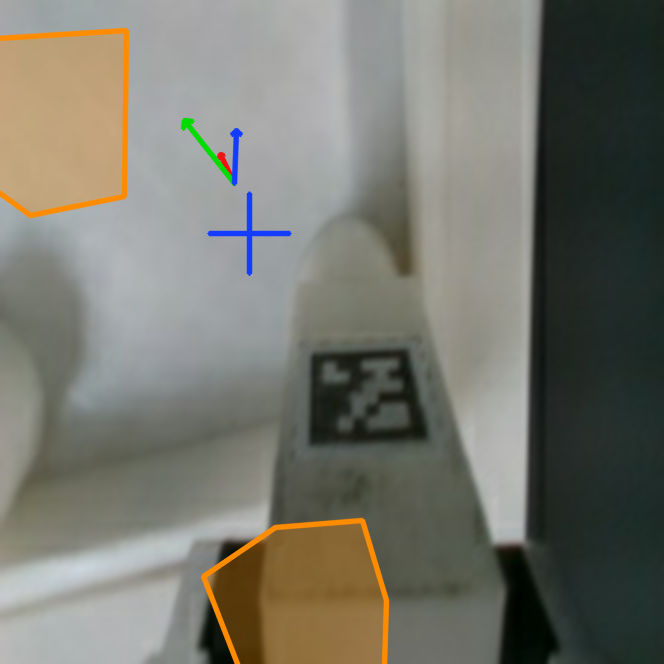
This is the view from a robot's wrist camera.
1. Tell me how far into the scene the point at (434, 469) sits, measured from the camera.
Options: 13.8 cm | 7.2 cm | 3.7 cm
7.2 cm
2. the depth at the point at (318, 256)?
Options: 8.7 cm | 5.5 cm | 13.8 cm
13.8 cm
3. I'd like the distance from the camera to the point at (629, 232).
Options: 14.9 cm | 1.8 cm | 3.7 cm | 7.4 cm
14.9 cm
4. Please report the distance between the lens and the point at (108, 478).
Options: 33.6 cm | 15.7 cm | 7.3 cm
15.7 cm
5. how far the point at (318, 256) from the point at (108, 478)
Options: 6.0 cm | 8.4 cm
8.4 cm
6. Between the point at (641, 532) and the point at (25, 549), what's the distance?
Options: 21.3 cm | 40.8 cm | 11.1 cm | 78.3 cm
21.3 cm
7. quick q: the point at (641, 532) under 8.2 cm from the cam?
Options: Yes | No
No
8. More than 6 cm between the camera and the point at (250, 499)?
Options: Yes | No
Yes
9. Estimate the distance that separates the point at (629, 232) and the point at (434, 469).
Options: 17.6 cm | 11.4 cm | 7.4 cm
11.4 cm
